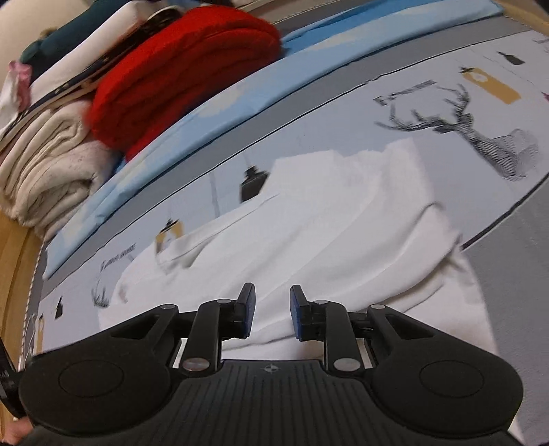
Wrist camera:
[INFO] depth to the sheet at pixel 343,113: 37.0cm
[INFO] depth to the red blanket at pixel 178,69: 51.5cm
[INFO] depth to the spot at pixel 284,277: 27.3cm
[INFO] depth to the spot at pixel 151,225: 44.2cm
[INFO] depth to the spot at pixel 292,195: 32.7cm
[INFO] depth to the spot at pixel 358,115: 35.3cm
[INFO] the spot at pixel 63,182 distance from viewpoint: 60.3cm
